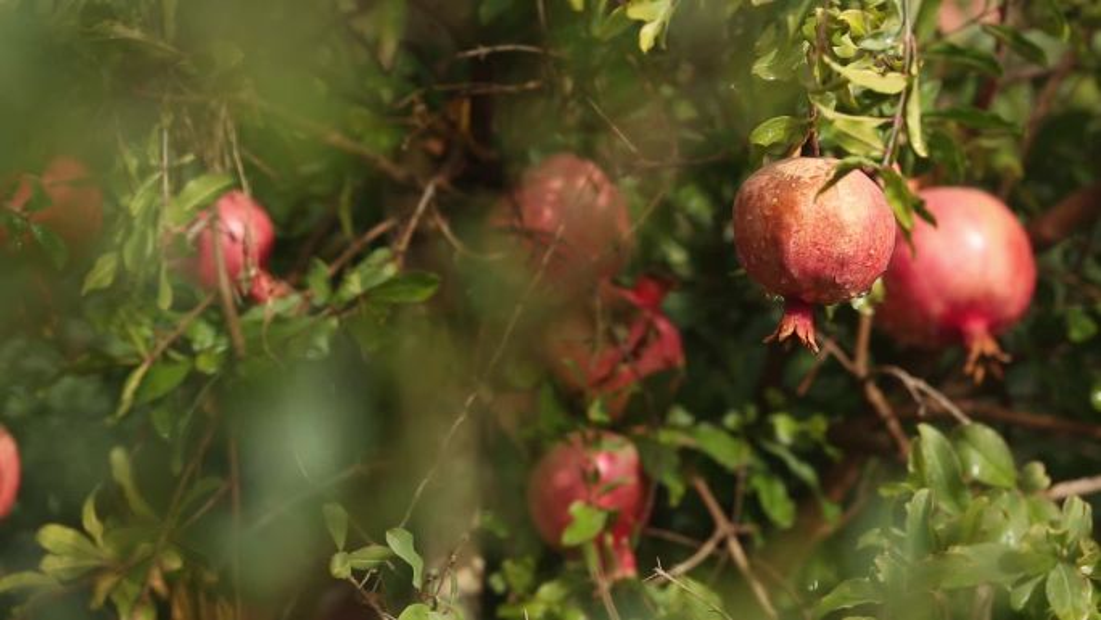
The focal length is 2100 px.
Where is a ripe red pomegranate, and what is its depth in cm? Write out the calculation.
Pixel: (812, 237)
Opposite edges: (804, 158), (816, 350)
Apparent span = √((816 − 804)² + (350 − 158)²) = 192 px
Real span ≈ 8.8 cm
Distance = focal length × real span ÷ apparent span = 2100 × 8.8 ÷ 192 = 96.2 cm
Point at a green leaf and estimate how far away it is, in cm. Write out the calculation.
Pixel: (939, 469)
Opposite edges: (919, 424), (958, 512)
Apparent span = √((958 − 919)² + (512 − 424)²) = 96 px
Real span ≈ 5.3 cm
Distance = focal length × real span ÷ apparent span = 2100 × 5.3 ÷ 96 = 115.9 cm
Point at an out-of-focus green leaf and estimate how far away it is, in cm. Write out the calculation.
Pixel: (985, 456)
Opposite edges: (960, 427), (1013, 487)
Apparent span = √((1013 − 960)² + (487 − 427)²) = 80 px
Real span ≈ 4.6 cm
Distance = focal length × real span ÷ apparent span = 2100 × 4.6 ÷ 80 = 120.8 cm
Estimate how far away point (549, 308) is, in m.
1.319
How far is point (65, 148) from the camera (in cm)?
122.1
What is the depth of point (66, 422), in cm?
138.3
